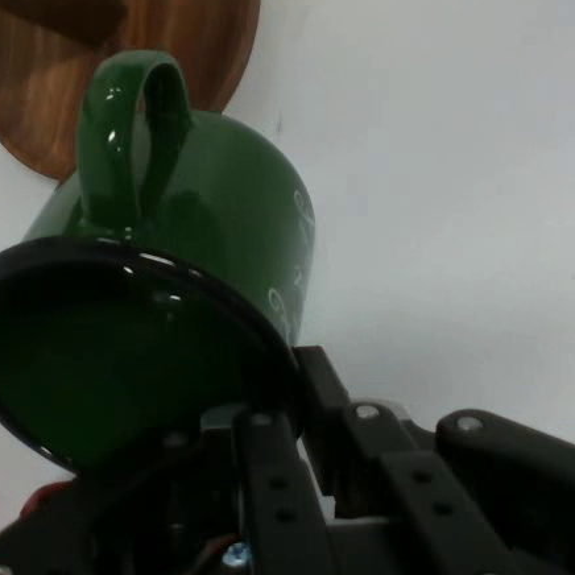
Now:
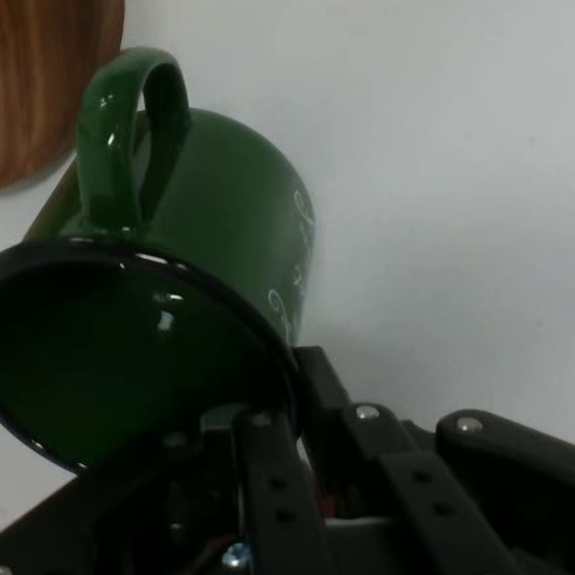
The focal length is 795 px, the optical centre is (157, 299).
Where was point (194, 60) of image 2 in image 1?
[298, 124]
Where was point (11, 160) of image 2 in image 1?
hidden
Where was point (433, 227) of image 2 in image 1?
[466, 326]
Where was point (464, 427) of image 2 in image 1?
on the gripper
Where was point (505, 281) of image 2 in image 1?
[516, 390]
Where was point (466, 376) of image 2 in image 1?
hidden
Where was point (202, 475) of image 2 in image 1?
moved
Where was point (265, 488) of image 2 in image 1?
on the gripper
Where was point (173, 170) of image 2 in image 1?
moved
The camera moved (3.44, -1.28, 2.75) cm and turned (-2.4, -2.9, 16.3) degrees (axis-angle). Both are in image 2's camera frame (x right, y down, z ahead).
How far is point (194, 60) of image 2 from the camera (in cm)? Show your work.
In image 1: (298, 124)
Lens distortion: small
With the camera's turn undone = (298, 124) rotated by (2.4, 2.9, -16.3) degrees = (280, 48)
Shift in x = 280 − 194 = 86 px
Pixels from centre = 280 − 157 = 123 px
Depth = (focal length × move right − pixels from centre × move ahead) ÷ shift = (795 × 3.44 − 123 × 2.75) ÷ 86 = (2734.8 − 338.25) ÷ 86 = 2396.55 ÷ 86 = 27.9 cm
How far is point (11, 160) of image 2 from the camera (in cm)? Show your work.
In image 1: hidden, so can't triangulate
Depth ≈ 31.5 cm
